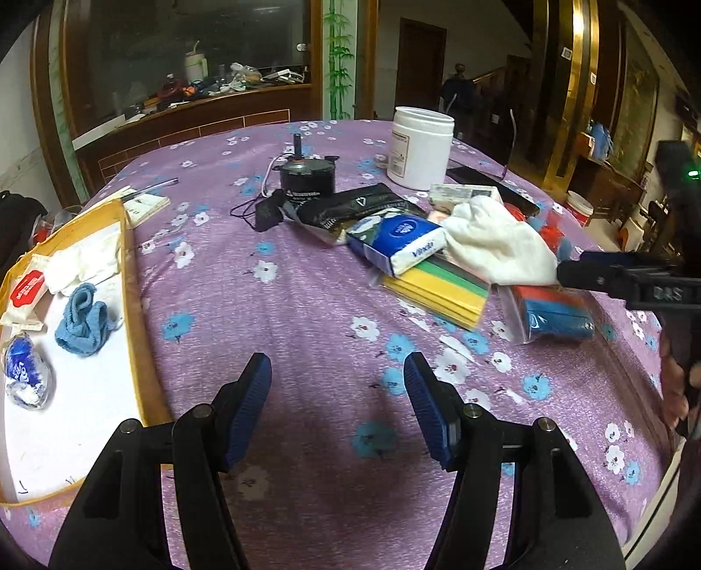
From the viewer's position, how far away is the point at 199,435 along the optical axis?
6.1 cm

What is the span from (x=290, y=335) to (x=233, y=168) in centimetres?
33.9

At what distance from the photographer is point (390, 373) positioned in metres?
0.160

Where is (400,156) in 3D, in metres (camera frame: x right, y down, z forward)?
(0.084, -0.173, 0.321)

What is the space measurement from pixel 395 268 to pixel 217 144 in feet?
1.708

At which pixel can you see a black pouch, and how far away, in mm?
(350, 205), 236 mm

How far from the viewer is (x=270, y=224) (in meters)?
0.263

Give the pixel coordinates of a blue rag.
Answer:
(83, 322)

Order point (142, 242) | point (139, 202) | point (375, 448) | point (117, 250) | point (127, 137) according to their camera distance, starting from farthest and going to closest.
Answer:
point (127, 137)
point (139, 202)
point (142, 242)
point (117, 250)
point (375, 448)

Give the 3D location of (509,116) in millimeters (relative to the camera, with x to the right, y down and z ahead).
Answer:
(1996, -1975, 2174)

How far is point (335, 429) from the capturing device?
0.135 meters

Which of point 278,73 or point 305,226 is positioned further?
point 278,73

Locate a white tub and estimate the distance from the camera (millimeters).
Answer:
(420,146), 296 millimeters

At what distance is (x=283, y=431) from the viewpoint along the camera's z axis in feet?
0.435

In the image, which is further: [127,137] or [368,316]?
[127,137]

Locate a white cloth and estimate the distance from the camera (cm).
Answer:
[500,239], 18.7 cm

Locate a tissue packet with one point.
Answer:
[26,376]

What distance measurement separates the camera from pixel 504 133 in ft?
7.278

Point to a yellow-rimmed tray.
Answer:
[127, 262]

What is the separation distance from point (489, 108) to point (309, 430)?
3.686 meters

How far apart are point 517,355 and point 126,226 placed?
374 millimetres

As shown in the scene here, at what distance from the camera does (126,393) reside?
5.21 inches

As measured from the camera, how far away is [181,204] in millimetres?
312
